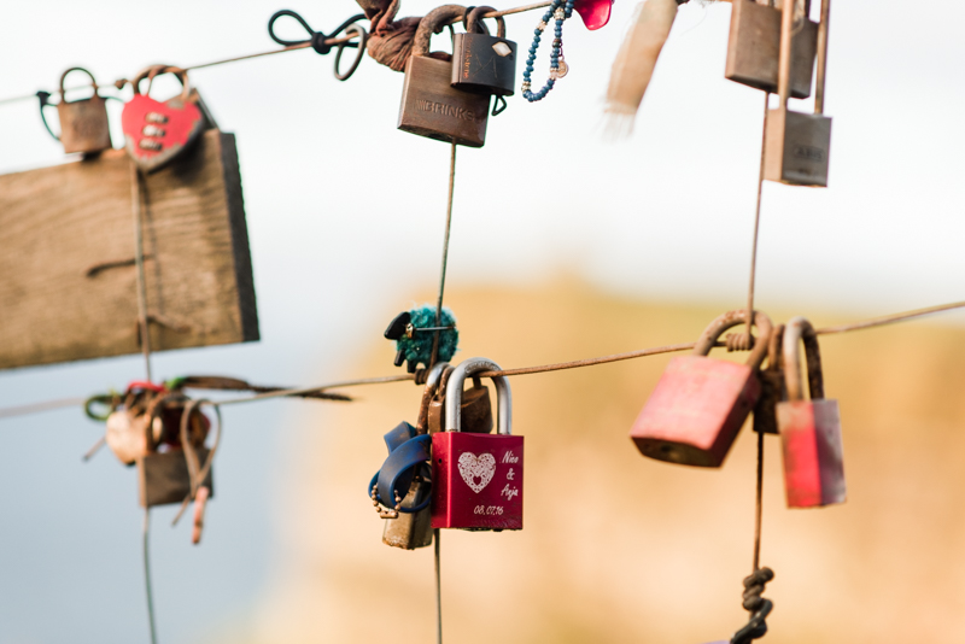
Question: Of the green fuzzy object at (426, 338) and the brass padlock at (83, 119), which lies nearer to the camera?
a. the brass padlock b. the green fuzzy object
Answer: b.

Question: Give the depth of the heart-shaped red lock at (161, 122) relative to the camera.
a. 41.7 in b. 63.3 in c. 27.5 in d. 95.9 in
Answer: c.

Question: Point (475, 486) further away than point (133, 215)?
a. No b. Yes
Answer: a.

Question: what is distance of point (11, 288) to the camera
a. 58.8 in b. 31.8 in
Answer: b.

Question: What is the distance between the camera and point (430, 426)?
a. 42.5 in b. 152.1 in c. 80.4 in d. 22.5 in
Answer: d.

